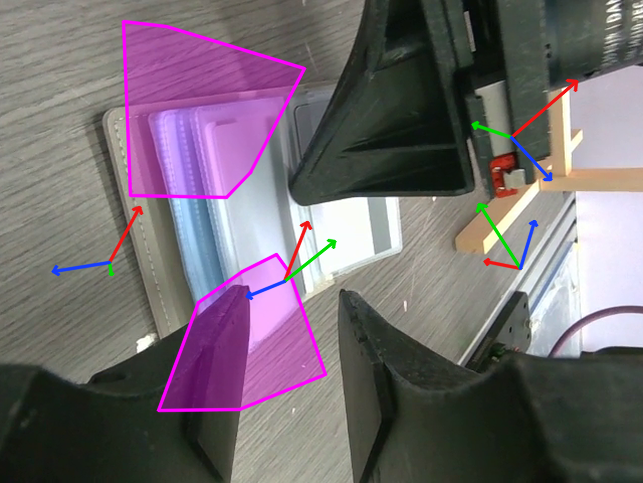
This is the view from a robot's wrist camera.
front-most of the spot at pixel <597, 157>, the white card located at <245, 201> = white card located at <245, 201>
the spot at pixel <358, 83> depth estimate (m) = 0.149
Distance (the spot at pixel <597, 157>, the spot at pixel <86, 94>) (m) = 0.578
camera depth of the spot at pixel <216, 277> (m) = 0.169
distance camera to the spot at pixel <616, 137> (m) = 0.516
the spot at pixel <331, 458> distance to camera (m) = 0.254
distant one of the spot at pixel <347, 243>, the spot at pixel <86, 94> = spot at pixel <347, 243>
